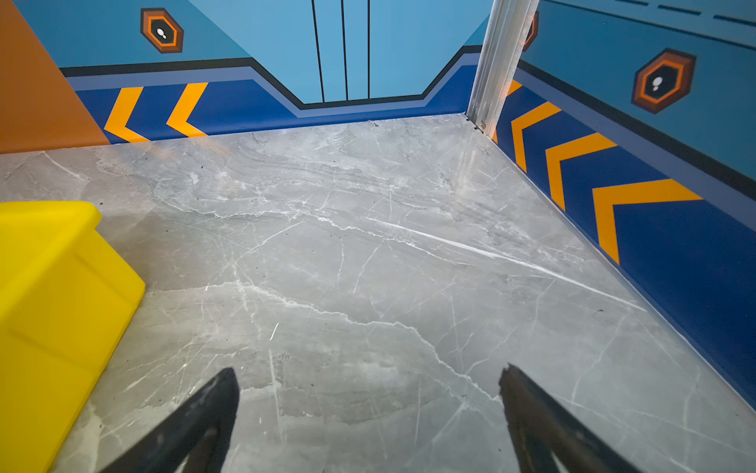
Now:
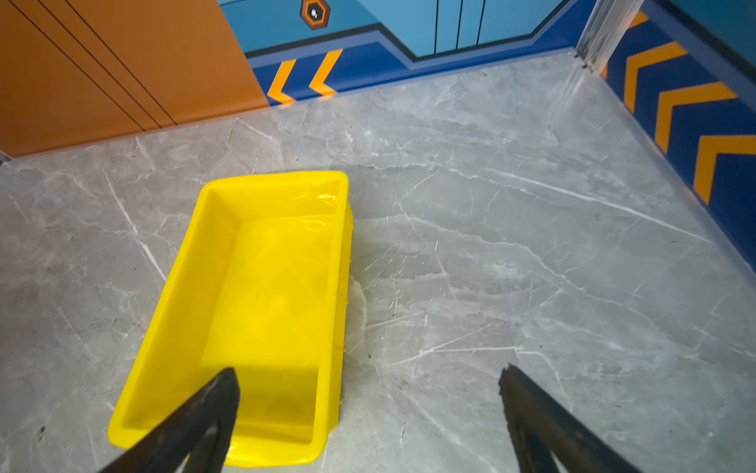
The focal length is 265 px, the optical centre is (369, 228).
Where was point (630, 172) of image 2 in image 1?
[533, 224]
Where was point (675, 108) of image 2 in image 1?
[562, 162]
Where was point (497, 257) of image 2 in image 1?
[368, 347]
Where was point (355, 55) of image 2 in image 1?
[226, 92]
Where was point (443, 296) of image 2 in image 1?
[262, 437]
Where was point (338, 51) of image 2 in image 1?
[201, 84]
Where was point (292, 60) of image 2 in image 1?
[137, 88]
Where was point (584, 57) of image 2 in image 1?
[474, 121]
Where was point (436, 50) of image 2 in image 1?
[324, 99]
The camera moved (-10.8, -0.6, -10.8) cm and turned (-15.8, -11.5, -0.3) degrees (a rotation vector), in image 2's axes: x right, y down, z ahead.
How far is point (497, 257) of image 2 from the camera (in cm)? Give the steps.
In image 1: (368, 347)
Lens distortion: small
Without the rotation = (368, 347) rotated by (15.8, 11.5, 0.3) degrees = (420, 268)
Shift in x = 420 - 497 = -77 px
Pixels from centre = 420 - 369 = 51 px
Depth = (focal length * move right - pixels from centre * move ahead) / shift = (265 * (-10.8) - 51 * (-10.8)) / (-77) = (-2862 - (-550.8)) / (-77) = -2311.2 / (-77) = 30.0 cm
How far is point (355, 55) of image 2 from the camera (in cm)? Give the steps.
In image 1: (226, 92)
Lens distortion: small, but non-square pixels can throw off triangulation
Depth ~ 46.0 cm
